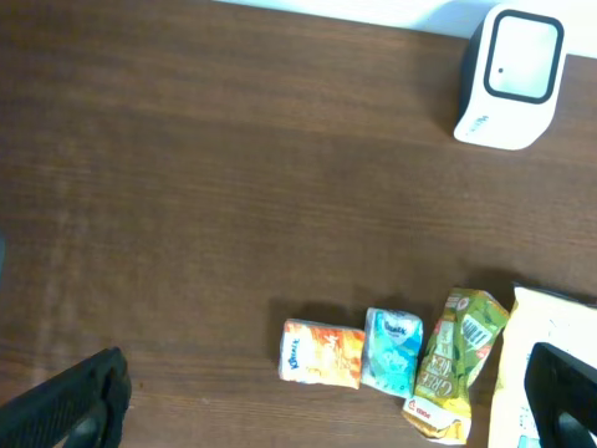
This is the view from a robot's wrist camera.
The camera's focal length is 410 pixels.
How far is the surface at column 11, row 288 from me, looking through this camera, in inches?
15.8 in

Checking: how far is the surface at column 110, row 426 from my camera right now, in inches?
3.7 in

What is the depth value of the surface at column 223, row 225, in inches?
16.6 in

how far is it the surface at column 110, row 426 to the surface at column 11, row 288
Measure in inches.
15.1 in

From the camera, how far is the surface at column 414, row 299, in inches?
16.0 in

